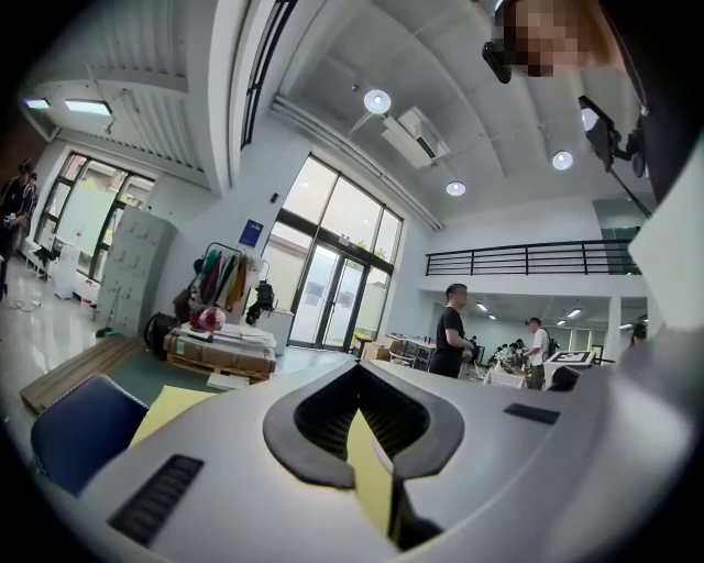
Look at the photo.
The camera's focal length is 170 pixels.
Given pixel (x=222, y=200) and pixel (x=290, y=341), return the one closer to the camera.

Pixel (x=222, y=200).

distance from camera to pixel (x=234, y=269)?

213 cm.

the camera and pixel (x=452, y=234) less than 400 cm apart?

Nope.

